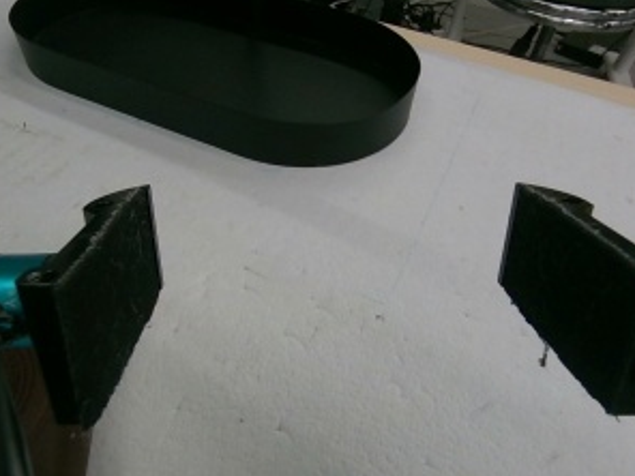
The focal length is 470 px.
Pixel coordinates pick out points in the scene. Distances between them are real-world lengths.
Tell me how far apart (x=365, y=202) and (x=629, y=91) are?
0.273m

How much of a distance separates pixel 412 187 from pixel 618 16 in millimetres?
828

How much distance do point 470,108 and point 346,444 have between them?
247 millimetres

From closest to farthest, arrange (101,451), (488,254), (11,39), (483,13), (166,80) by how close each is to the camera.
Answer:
(101,451)
(488,254)
(166,80)
(11,39)
(483,13)

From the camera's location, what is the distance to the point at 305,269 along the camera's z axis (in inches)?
8.57

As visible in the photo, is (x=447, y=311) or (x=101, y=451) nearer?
(x=101, y=451)

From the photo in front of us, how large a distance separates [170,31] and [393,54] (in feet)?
0.596

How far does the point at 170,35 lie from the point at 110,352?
0.348 m

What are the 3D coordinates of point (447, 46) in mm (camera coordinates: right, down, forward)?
(116, -172, 424)

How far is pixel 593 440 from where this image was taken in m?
0.175

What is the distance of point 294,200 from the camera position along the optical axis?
249 mm

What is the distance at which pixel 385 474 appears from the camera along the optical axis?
160 mm

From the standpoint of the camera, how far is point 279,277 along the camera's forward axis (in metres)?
0.213

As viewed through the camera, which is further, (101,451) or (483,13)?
(483,13)

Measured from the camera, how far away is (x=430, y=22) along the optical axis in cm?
189.2

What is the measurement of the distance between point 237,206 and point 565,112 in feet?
0.799

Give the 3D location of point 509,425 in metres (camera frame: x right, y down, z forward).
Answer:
(0.071, 0.070, 0.176)

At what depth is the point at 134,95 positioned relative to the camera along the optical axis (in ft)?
0.899

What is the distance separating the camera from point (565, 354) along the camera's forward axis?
3.58 inches

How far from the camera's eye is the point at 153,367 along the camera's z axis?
0.178 metres

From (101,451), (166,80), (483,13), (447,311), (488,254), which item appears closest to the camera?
(101,451)

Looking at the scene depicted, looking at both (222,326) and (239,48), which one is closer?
(222,326)

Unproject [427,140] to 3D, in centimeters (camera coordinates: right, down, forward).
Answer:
(6.9, -6.1, 29.6)
